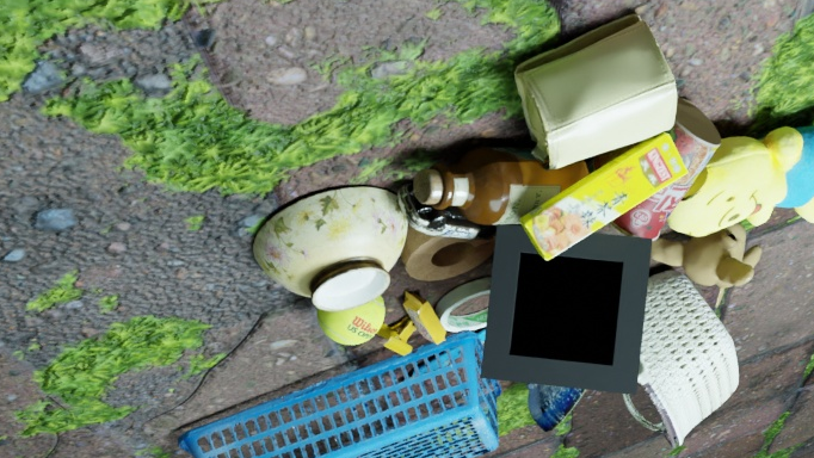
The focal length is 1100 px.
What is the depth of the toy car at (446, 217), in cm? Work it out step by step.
Opposite edges: (399, 185), (490, 237)
Actual span ≈ 9.6 cm
Apparent span = sqrt((490 - 399)^2 + (237 - 185)^2) = 105 px
Depth = focal length * actual span / apparent span = 1100 * 9.6 / 105 = 100.6 cm
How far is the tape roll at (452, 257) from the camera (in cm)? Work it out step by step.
Opposite edges: (404, 246), (490, 257)
Actual span ≈ 8.4 cm
Apparent span = sqrt((490 - 404)^2 + (257 - 246)^2) = 87 px
Depth = focal length * actual span / apparent span = 1100 * 8.4 / 87 = 106.2 cm
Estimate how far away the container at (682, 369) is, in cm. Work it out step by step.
Opposite edges: (649, 277), (720, 406)
Actual span ≈ 18.7 cm
Apparent span = sqrt((720 - 649)^2 + (406 - 277)^2) = 147 px
Depth = focal length * actual span / apparent span = 1100 * 18.7 / 147 = 139.9 cm
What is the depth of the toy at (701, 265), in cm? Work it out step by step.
Opposite edges: (651, 258), (759, 258)
Actual span ≈ 12.6 cm
Apparent span = 759 - 651 = 108 px
Depth = focal length * actual span / apparent span = 1100 * 12.6 / 108 = 128.3 cm
